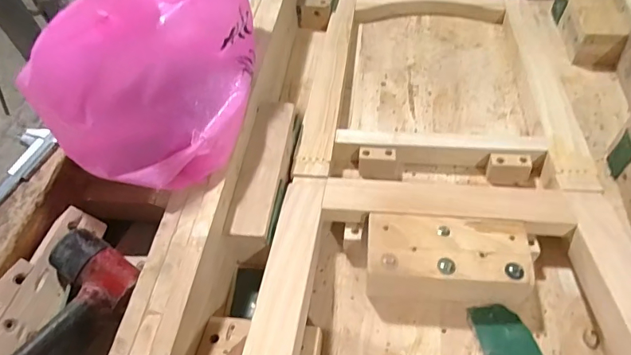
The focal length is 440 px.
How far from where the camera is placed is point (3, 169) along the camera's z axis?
52.2 centimetres

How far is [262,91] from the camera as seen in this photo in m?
0.63

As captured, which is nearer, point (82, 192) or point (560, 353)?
point (560, 353)

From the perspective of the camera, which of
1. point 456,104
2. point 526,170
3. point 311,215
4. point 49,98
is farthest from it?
point 456,104

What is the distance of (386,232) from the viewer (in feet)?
1.64

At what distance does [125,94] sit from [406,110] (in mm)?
420

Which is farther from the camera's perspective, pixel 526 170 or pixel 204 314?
pixel 526 170

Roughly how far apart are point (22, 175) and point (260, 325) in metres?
0.33

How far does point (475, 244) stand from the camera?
482mm

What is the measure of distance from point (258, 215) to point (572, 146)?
0.42 metres

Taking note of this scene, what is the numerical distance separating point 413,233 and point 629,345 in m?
0.21

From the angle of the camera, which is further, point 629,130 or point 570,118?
point 570,118

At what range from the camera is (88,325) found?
1.574ft

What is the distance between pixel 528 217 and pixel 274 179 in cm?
29.7

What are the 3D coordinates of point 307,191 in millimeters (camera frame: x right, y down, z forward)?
(-9, 17, 553)

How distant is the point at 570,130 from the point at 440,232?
263mm

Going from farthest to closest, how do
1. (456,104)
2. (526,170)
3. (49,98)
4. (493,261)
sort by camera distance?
1. (456,104)
2. (526,170)
3. (493,261)
4. (49,98)

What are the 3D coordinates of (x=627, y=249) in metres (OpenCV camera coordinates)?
(0.328, 0.076, 0.465)

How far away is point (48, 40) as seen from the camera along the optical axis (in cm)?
40.5

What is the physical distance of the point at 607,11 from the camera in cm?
71.4

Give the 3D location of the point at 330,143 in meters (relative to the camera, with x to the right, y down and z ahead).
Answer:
(0.020, -0.047, 0.610)

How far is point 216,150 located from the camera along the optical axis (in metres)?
0.49

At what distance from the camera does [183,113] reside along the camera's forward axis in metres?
0.49
